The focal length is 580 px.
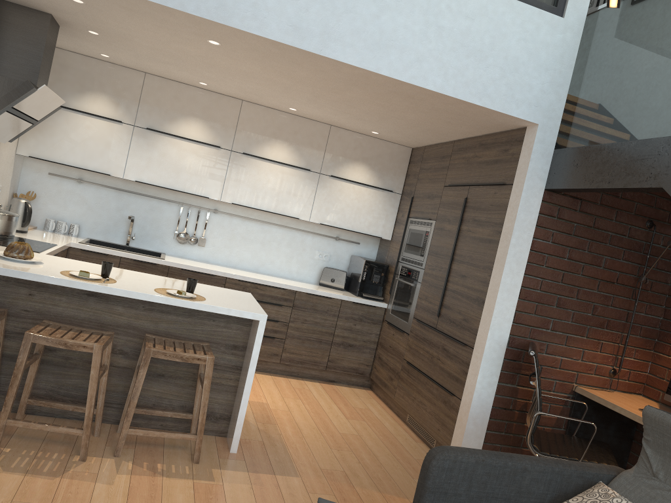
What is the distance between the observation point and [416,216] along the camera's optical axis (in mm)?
5357

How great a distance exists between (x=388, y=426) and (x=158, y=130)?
126 inches

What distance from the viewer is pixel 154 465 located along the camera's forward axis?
3.08 meters

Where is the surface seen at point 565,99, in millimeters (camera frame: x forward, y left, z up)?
(3829, -1518, 999)

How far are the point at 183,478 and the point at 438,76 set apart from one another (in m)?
2.72

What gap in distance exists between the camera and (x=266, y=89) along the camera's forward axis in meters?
4.63

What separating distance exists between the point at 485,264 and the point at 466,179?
2.75 ft

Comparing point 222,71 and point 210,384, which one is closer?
point 210,384

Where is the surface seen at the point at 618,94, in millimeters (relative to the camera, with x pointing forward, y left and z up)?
(3427, -1672, 926)

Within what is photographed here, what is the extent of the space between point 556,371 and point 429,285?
4.01 ft

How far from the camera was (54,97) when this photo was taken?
405cm

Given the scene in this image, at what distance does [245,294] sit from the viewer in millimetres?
4073

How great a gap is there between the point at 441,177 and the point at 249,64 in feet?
6.38

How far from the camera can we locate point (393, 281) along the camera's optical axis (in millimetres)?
5547

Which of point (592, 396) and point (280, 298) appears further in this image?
point (280, 298)

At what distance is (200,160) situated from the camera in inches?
207

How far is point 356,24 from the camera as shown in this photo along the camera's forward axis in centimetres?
341

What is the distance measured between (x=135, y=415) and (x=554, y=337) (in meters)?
2.78

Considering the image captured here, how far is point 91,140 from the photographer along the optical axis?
5.00 m

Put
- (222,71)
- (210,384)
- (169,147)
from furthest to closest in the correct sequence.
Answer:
(169,147) → (222,71) → (210,384)

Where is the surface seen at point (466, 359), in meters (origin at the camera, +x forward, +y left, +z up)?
(4.03, -0.91, -0.75)

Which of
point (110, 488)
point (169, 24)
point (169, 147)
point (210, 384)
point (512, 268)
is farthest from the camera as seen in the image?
point (169, 147)

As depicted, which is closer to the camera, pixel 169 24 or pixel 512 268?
pixel 169 24
